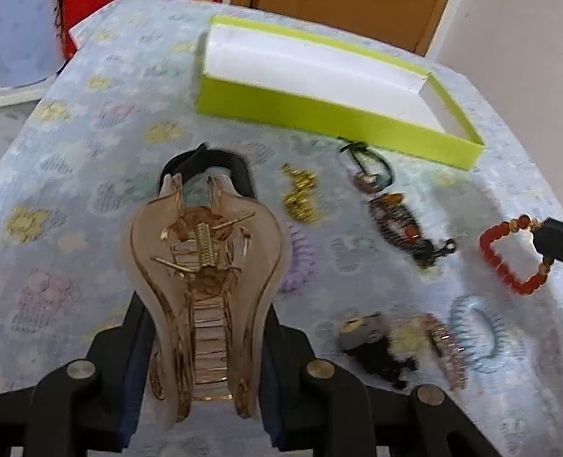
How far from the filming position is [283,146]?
0.909ft

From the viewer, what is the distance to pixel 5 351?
0.125m

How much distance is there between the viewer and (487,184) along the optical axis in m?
0.348

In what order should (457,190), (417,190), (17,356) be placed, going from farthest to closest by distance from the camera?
(457,190), (417,190), (17,356)

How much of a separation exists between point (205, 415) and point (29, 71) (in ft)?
2.659

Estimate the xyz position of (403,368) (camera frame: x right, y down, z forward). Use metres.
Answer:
(0.070, 0.076, 0.188)

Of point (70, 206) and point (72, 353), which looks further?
point (70, 206)

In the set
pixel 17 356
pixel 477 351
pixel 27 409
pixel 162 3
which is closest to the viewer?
pixel 27 409

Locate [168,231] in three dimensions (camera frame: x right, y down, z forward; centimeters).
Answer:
(-3.2, 0.1, 10.4)

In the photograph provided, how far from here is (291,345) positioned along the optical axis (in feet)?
0.301

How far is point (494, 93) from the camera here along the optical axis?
4.179 ft

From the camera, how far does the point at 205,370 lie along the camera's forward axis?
0.329 feet

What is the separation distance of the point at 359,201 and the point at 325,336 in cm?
11.1

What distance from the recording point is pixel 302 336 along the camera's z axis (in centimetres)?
9.7

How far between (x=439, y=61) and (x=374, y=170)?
1522 mm

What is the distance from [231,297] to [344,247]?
0.142 meters

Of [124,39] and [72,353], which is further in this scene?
[124,39]

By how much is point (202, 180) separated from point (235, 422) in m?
0.145

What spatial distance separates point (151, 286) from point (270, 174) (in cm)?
17.3

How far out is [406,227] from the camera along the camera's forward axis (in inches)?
9.79

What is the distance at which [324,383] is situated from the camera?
0.078 metres

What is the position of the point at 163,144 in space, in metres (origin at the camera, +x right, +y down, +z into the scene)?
(-0.079, -0.057, 0.240)

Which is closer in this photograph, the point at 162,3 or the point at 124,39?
the point at 124,39
